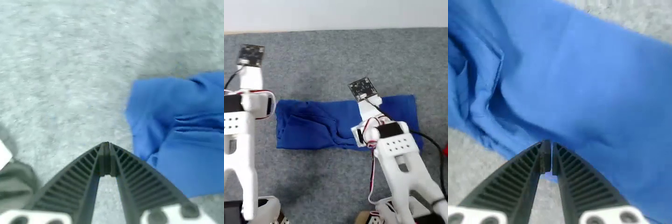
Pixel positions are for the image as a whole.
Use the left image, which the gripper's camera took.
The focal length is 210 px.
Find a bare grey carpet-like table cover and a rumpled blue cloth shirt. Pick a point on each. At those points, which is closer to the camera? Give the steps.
Bare grey carpet-like table cover: pixel (58, 70), depth ≈ 24.7 cm
Rumpled blue cloth shirt: pixel (206, 136), depth ≈ 21.0 cm
Compare the depths: 21.0 < 24.7
Closer: rumpled blue cloth shirt
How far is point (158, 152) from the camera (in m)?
0.210
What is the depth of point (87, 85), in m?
0.243
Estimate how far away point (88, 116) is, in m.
0.240
